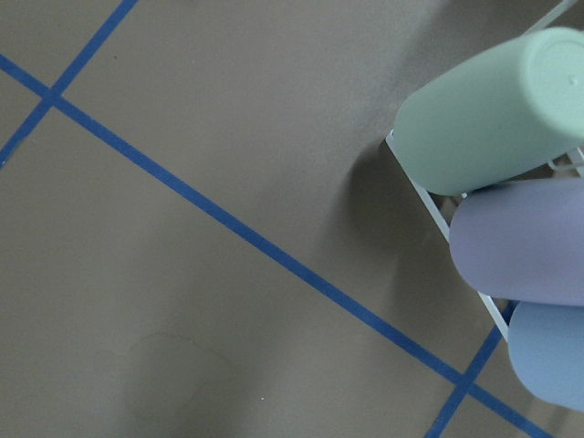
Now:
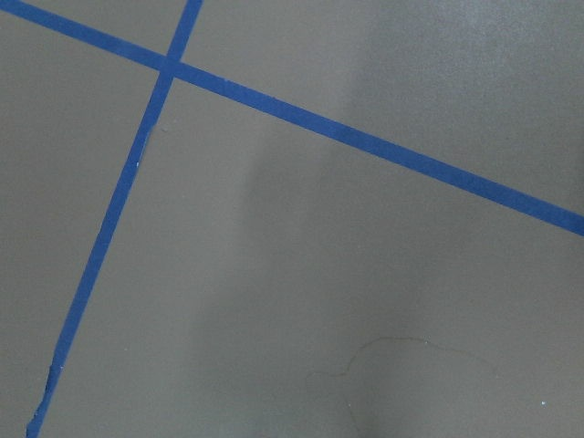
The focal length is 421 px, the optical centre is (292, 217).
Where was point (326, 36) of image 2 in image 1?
[172, 108]
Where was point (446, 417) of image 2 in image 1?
[193, 400]
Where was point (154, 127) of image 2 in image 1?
[26, 138]
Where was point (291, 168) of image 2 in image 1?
[124, 193]
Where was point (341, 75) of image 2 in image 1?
[176, 137]
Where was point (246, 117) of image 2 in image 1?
[100, 148]
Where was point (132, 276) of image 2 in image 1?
out of view
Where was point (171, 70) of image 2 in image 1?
[51, 100]
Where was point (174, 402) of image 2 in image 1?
out of view
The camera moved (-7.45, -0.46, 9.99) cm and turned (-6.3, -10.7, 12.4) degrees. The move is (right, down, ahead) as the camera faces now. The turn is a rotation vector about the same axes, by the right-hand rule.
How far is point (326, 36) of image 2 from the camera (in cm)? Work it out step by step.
Match in image 1: (172, 108)
Lens distortion: small
With the camera's turn undone = (172, 108) rotated by (6.3, 10.7, -12.4) degrees = (226, 83)
Disparity in x = 226 - 326 = -100 px
Pixels from centre = 226 - 292 = -66 px
Depth = (focal length · move right - pixels from centre · move ahead) / disparity = (421 · (-7.45) - (-66) · 9.99) / (-100) = (-3136.45 - (-659.34)) / (-100) = -2477.11 / (-100) = 24.8 cm
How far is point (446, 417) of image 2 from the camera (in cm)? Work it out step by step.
Match in image 1: (193, 400)
Lens distortion: small
With the camera's turn undone = (193, 400) rotated by (6.3, 10.7, -12.4) degrees = (309, 352)
Disparity in x = 309 - 446 = -137 px
Pixels from centre = 309 - 292 = 17 px
Depth = (focal length · move right - pixels from centre · move ahead) / disparity = (421 · (-7.45) - 17 · 9.99) / (-137) = (-3136.45 - 169.83) / (-137) = -3306.28 / (-137) = 24.1 cm
